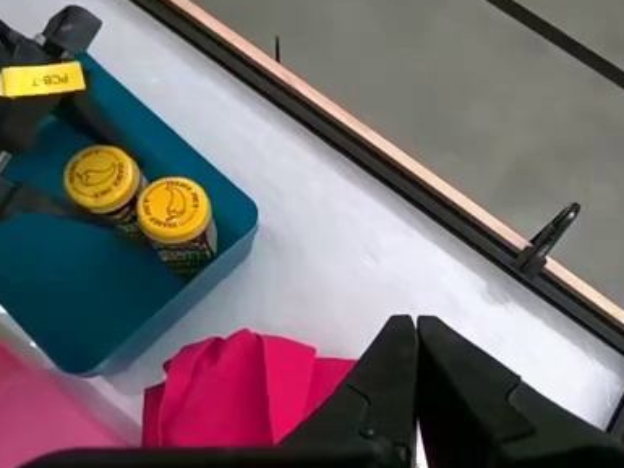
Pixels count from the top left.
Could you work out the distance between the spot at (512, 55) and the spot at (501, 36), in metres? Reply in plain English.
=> Going straight from the spot at (512, 55) to the spot at (501, 36) covers 0.09 m.
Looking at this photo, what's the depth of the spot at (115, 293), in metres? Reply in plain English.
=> The distance from the camera to the spot at (115, 293) comes out to 0.48 m.
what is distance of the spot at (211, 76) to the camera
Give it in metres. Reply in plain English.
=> The spot at (211, 76) lies at roughly 0.57 m from the camera.
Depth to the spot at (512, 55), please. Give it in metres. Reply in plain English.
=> The distance between the lens and the spot at (512, 55) is 1.73 m.
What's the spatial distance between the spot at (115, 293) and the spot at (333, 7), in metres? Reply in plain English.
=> From the spot at (115, 293) to the spot at (333, 7) it is 1.56 m.
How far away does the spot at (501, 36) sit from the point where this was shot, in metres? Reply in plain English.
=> The estimated depth of the spot at (501, 36) from the camera is 1.76 m.
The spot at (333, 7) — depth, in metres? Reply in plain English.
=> The distance from the camera to the spot at (333, 7) comes out to 1.79 m.
